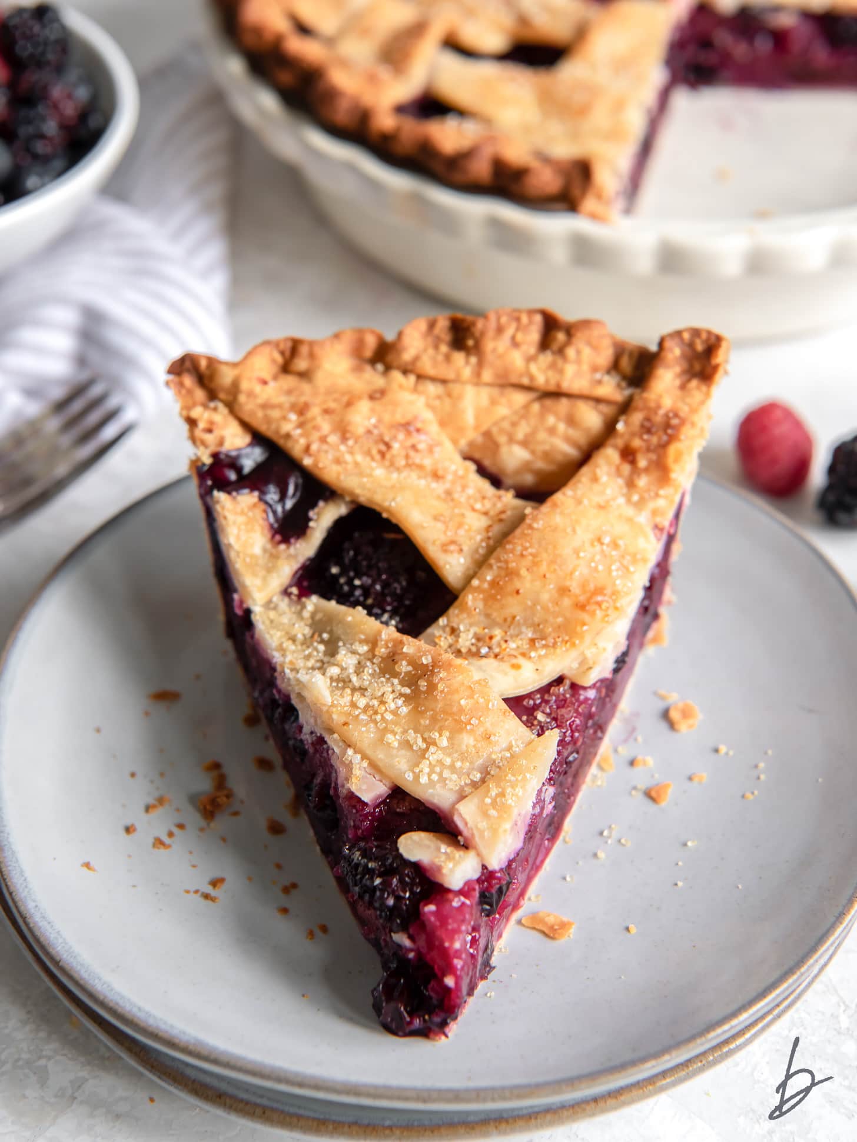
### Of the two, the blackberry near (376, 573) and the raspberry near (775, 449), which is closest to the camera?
The blackberry.

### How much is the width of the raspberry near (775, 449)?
About 0.018 m.

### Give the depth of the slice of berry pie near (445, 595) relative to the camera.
About 0.301 m.

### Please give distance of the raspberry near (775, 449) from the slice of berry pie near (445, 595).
About 0.093 m.

